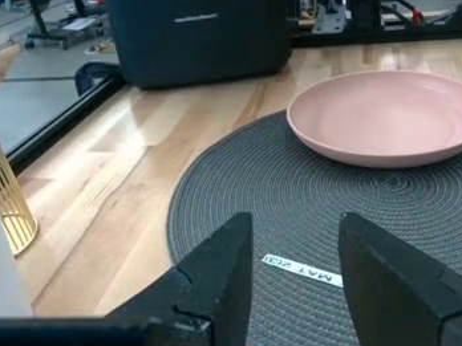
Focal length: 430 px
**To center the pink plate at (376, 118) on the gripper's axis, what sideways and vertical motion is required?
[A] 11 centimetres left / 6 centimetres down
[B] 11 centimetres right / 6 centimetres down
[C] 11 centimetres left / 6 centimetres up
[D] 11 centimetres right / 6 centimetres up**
[B]

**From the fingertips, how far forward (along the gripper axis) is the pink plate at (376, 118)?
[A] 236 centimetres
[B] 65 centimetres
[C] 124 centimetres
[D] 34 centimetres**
[D]

